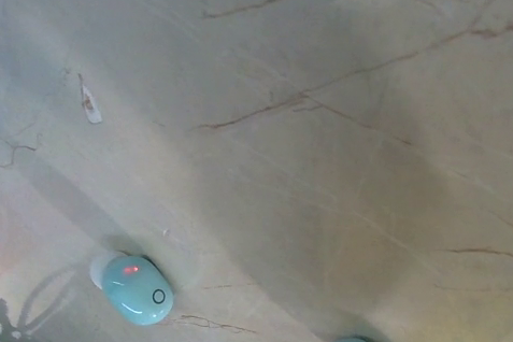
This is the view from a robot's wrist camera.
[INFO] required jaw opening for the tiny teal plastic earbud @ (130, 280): 15mm
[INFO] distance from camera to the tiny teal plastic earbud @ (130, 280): 119mm
